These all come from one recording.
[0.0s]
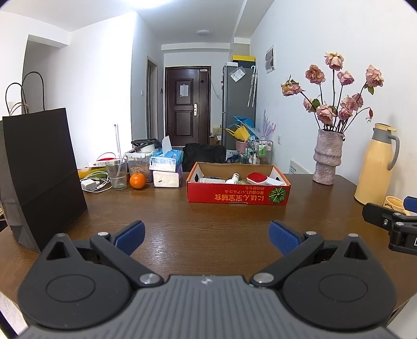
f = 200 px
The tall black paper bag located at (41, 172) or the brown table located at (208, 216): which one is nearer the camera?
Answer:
tall black paper bag
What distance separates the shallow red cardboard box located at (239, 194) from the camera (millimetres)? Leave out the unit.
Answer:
595
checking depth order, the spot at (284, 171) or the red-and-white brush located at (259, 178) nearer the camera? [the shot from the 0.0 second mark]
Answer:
red-and-white brush located at (259, 178)
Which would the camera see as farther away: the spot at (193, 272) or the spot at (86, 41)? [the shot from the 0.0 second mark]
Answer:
spot at (86, 41)
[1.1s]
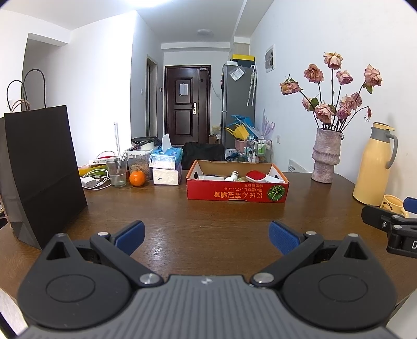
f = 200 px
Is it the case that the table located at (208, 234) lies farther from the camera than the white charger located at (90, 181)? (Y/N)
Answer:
N
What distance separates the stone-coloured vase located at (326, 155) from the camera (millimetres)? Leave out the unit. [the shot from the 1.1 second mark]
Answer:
730
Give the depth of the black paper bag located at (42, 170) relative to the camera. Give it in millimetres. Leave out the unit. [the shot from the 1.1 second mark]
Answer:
352
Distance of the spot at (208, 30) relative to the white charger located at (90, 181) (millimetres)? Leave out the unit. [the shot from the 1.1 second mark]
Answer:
3990
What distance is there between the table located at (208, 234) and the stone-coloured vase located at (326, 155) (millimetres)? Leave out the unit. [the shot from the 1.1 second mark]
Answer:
622
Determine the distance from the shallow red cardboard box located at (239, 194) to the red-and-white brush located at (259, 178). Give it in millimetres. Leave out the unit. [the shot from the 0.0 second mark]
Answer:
184
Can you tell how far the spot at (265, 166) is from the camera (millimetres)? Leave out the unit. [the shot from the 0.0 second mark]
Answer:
788
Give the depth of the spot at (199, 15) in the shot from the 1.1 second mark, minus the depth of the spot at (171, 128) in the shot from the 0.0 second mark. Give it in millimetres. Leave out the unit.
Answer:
-2370
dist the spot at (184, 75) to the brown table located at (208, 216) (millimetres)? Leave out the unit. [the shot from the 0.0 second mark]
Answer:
4768
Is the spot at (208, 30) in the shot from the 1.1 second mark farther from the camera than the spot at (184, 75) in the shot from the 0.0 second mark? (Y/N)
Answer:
N
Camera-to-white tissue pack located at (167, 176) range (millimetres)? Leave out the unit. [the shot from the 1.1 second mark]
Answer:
720
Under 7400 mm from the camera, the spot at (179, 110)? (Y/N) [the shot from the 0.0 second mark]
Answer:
Y
